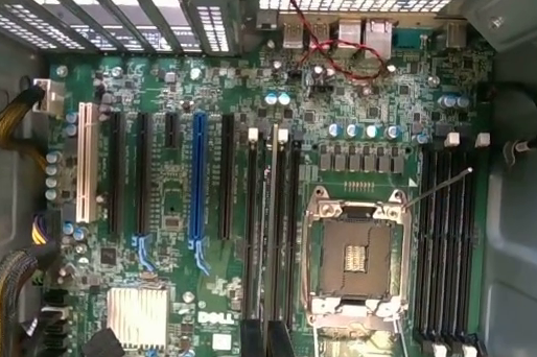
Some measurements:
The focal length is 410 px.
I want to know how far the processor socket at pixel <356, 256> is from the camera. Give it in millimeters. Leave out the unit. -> 299
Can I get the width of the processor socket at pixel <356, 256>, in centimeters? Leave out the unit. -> 7.8
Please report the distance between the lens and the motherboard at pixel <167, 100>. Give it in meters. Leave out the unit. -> 0.304
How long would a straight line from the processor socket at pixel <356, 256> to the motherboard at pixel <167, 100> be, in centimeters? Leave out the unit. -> 17.9
